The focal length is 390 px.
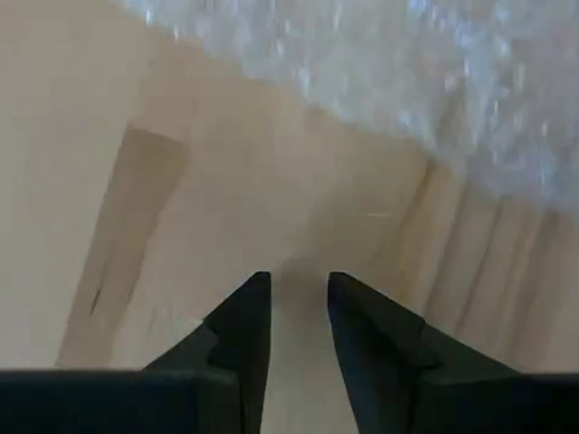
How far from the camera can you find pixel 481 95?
12.5 centimetres

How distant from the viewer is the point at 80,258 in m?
0.12

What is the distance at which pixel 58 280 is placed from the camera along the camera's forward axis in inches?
4.64

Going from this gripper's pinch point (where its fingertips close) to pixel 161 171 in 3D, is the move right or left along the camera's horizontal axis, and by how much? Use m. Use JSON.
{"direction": "left", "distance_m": 0.044}

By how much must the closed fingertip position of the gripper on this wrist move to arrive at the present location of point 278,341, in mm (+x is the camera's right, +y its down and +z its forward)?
(-7, 18, 10)

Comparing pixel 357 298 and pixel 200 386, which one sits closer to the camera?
pixel 200 386

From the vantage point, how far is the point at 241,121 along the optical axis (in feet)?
0.40

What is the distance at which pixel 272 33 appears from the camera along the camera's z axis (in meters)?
0.12

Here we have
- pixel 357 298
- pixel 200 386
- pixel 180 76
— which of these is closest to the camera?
pixel 200 386

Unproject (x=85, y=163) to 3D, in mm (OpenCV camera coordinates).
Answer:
(-64, -17, 118)

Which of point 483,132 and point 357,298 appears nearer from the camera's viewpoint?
point 357,298

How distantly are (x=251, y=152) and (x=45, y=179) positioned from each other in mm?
65

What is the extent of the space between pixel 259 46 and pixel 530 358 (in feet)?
0.43

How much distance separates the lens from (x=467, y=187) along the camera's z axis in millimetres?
127

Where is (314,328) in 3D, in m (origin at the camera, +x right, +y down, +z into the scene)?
(0.008, 0.035, 0.122)

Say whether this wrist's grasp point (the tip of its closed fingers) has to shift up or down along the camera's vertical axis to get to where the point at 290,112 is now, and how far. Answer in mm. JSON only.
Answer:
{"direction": "up", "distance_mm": 53}

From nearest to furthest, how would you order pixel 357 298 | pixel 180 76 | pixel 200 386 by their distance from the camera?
pixel 200 386
pixel 357 298
pixel 180 76

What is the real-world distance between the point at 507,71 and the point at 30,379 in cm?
14.3

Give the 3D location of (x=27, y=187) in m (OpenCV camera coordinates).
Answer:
(-0.082, -0.009, 0.116)

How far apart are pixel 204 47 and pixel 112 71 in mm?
28

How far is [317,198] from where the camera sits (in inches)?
4.97

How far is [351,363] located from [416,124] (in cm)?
7.5

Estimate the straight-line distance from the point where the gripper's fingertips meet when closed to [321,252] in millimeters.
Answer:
20

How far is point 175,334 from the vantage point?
0.399 feet

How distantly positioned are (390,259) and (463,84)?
0.193 ft

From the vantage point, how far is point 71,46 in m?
0.11
